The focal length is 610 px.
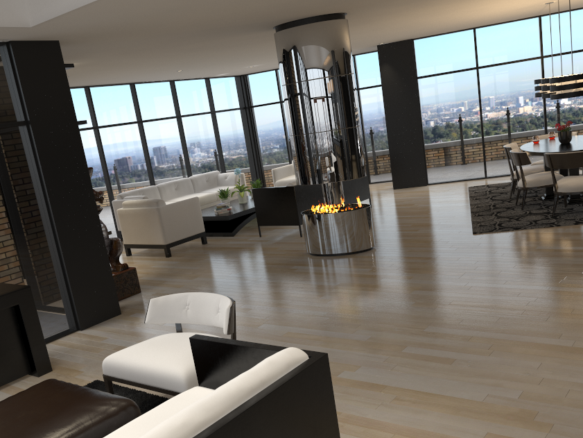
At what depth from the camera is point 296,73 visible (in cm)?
713

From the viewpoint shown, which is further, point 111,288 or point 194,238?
point 194,238

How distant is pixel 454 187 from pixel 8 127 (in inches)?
314

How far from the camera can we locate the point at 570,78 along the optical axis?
7491mm

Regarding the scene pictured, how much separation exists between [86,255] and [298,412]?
4.21 meters

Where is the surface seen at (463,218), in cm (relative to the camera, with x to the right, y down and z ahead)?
(237, -1, 846)

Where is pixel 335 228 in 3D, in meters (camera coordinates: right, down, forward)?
(0.53, 0.12, 7.33)

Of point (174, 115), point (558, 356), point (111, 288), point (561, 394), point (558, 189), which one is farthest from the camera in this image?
point (174, 115)

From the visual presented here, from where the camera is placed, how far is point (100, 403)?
3070 millimetres

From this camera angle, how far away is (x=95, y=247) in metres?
6.12

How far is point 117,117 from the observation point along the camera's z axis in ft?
36.9

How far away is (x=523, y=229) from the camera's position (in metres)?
7.29

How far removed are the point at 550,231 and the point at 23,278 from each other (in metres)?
5.62

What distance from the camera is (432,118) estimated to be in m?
11.8

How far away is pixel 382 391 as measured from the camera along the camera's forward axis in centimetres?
373

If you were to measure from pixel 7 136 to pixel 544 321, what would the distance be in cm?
479

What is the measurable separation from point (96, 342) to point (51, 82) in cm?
246

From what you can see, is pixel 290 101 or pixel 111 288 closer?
pixel 111 288

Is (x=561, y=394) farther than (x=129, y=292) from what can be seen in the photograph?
No

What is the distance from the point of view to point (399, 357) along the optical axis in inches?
165

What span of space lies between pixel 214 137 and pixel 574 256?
8.73m

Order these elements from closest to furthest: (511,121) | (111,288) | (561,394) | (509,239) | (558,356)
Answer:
(561,394) → (558,356) → (111,288) → (509,239) → (511,121)

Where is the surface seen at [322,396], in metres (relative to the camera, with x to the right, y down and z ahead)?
(0.13, 0.74, 2.51)
